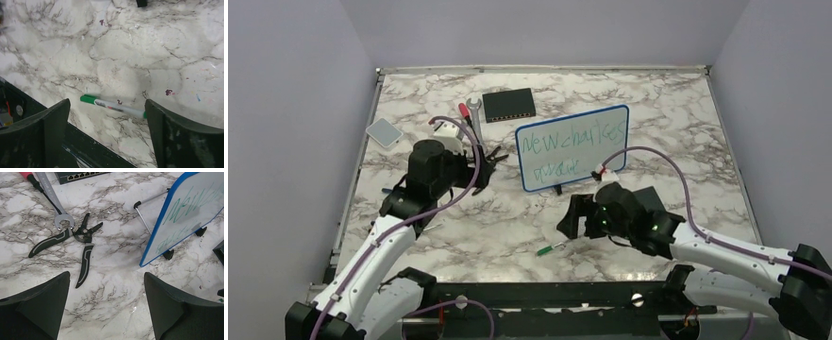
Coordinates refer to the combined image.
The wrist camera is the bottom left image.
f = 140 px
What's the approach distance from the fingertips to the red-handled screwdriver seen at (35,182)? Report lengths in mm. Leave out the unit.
240
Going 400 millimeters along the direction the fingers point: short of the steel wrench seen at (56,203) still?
no
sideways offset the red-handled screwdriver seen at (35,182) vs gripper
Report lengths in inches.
left by 6.6
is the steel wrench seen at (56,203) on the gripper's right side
no
